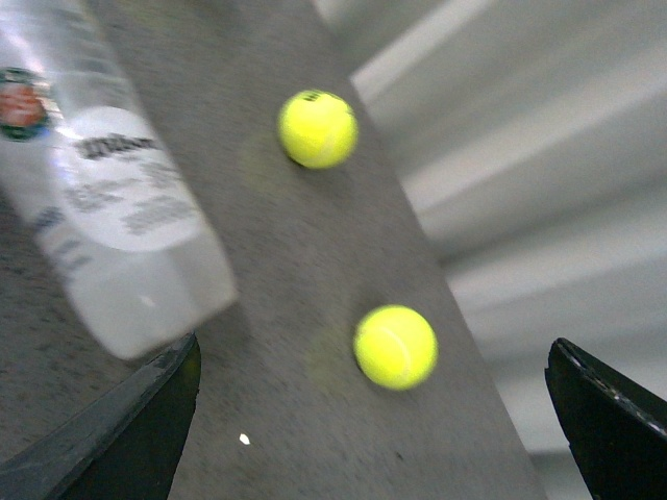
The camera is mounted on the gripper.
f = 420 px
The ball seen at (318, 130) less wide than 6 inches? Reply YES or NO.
YES
